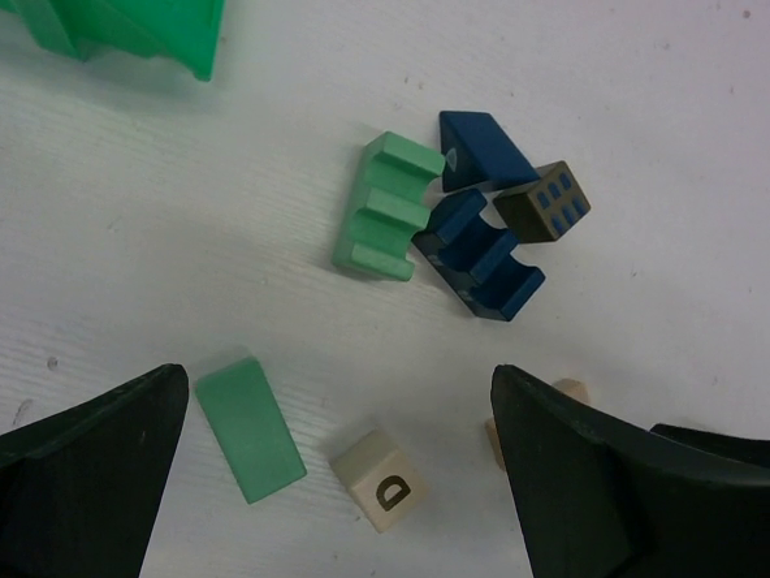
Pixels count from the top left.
<question>To widen the gap between the green slab at pixel <247, 427> and the dotted olive block at pixel <545, 203> by moving only the dotted olive block at pixel <545, 203>, should it be shoved left or right in the image?</question>
<answer>Right</answer>
<question>If the image is rotated 180 degrees, which side of the green slab at pixel <247, 427> does the green notched block at pixel <386, 203> end up on: right or left?</question>
<answer>Left</answer>
<question>Which has less clearance from the photo's top edge, the blue wedge at pixel <484, 146> or the blue notched block at pixel <480, 254>?</question>
<answer>The blue wedge</answer>
<question>Counting pixel rows from the top of the image, which of the blue notched block at pixel <480, 254> or the green slab at pixel <247, 427> has the lower row index?</question>
<answer>The blue notched block</answer>
<question>Suppose the image is a map with north at the top. Is the green slab at pixel <247, 427> north of the blue wedge at pixel <484, 146>?</question>
<answer>No</answer>
